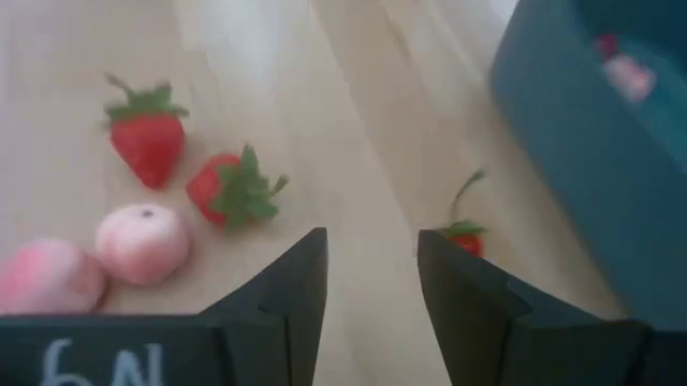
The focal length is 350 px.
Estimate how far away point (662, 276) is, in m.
0.140
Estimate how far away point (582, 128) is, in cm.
15.5
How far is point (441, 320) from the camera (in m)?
0.088
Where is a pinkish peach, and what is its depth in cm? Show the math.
Pixel: (142, 237)
Edge pixels: (142, 205), (142, 284)
Size in pixels = 284 - 205 = 79 px
True size ~ 3.2 cm
Distance = focal length * true size / size in pixels = 350 * 3.2 / 79 = 14.2 cm
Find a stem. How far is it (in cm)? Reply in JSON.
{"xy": [478, 175], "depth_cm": 19.7}
